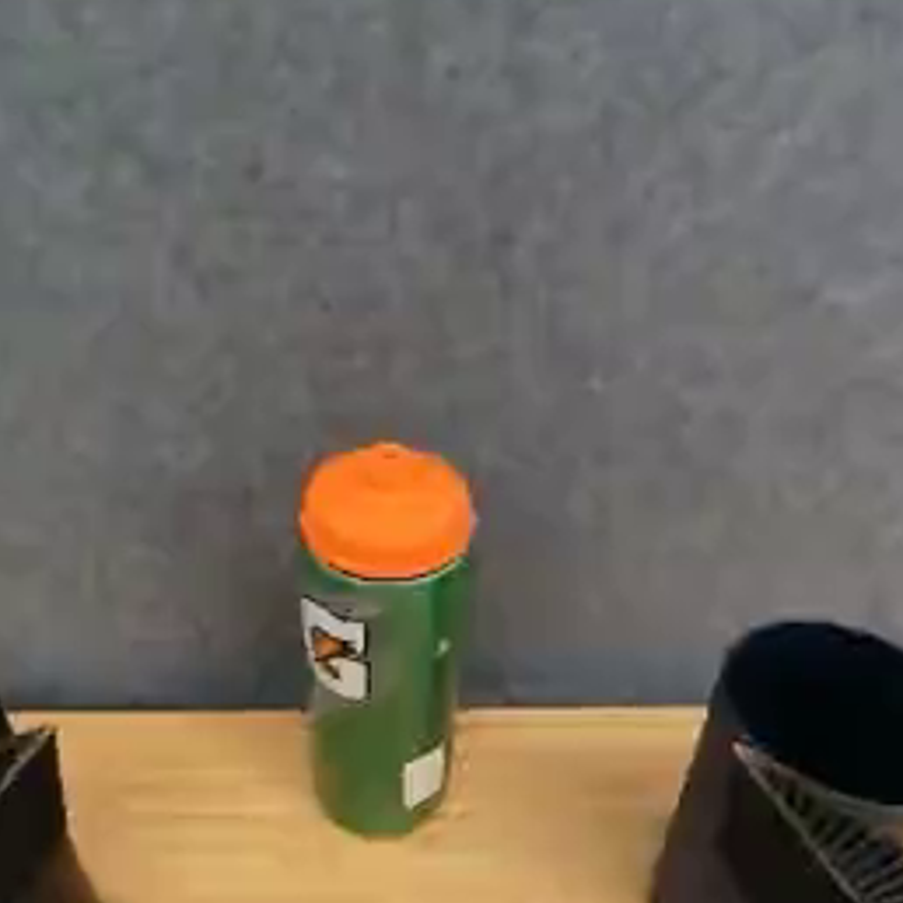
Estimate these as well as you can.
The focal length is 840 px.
How wide is the green bottle @ (383, 509), so I know how far to open the claw?
A: 1.4 inches
B: 2.6 inches
B
